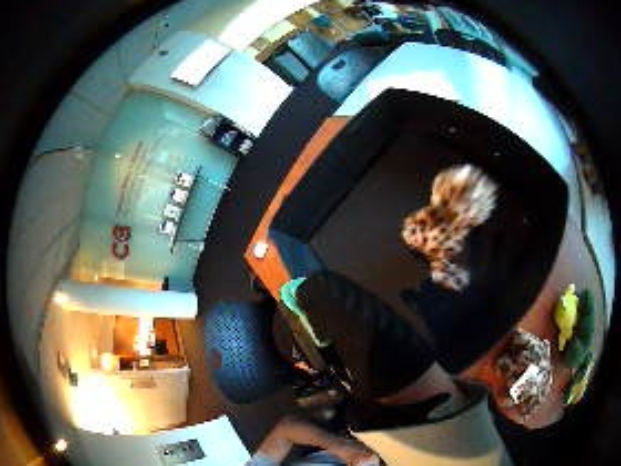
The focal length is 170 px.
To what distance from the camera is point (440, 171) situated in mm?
284

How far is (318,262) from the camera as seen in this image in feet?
1.265

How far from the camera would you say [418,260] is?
26.9cm

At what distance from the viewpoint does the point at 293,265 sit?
0.313 m

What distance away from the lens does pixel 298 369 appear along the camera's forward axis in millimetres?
526

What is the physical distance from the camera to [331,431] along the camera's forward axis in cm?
26.0
